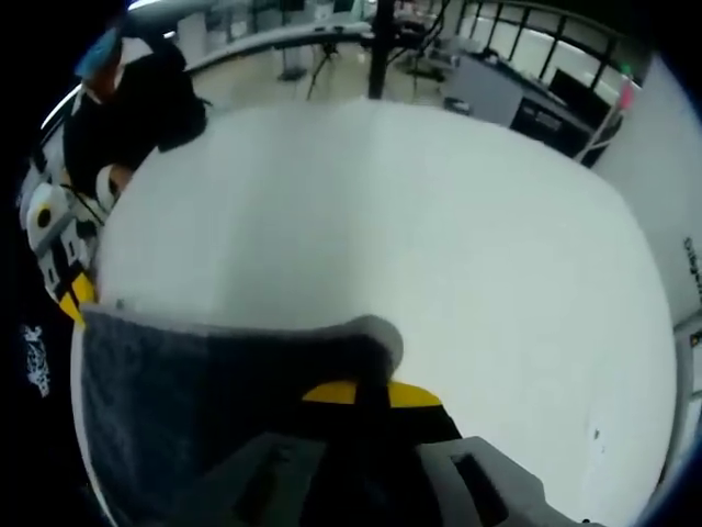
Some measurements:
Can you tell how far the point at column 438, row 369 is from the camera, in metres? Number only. 0.128
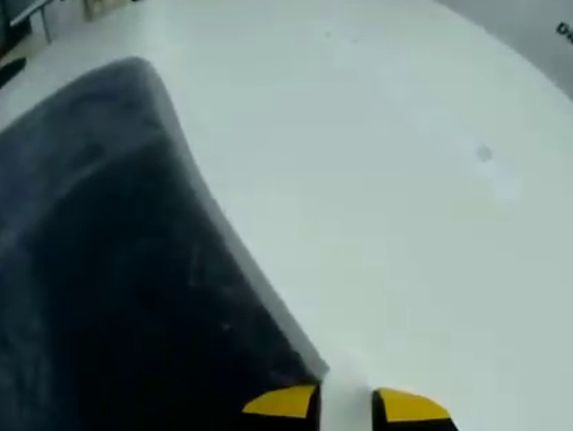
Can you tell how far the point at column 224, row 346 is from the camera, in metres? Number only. 0.120
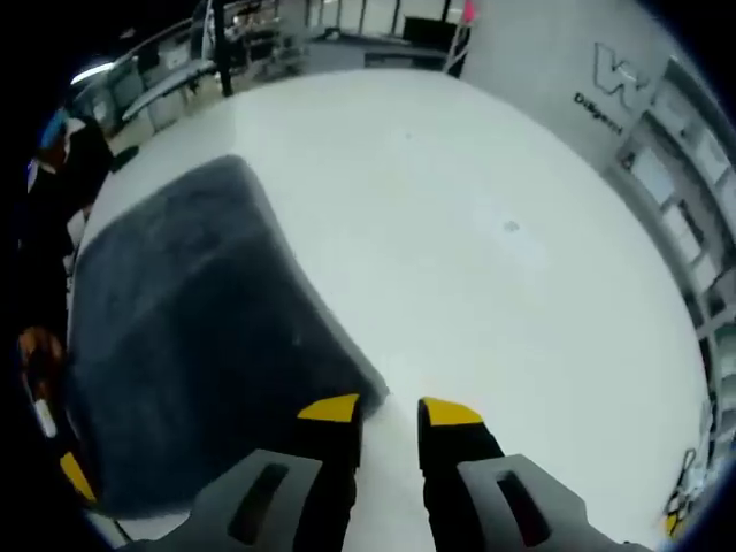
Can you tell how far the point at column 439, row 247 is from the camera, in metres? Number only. 0.214
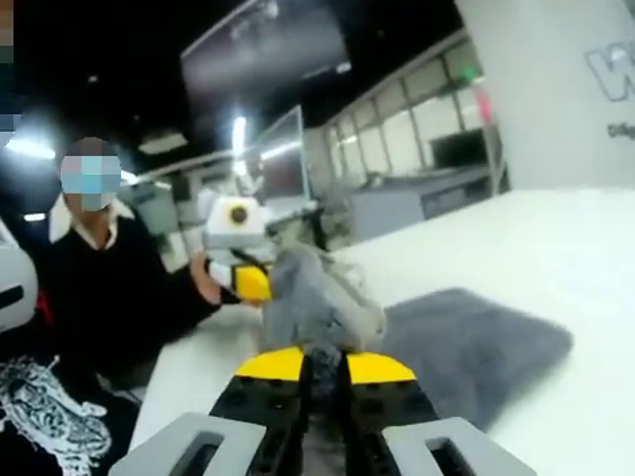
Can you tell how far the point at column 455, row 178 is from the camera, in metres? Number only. 2.211
